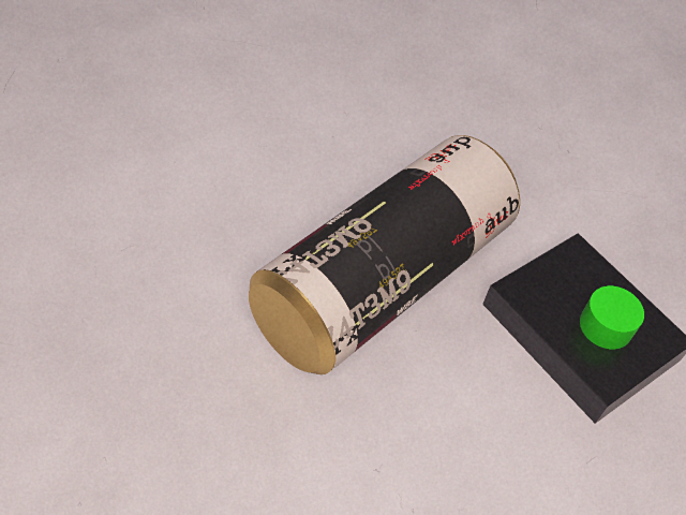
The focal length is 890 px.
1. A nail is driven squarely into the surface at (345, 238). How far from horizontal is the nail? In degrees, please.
79
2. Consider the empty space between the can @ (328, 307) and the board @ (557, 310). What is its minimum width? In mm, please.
16
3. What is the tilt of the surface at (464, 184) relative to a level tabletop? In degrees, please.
17
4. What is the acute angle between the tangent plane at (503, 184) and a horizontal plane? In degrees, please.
41
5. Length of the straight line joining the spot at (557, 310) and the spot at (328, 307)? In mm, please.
117
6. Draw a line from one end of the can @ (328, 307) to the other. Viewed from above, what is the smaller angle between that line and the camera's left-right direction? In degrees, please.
45
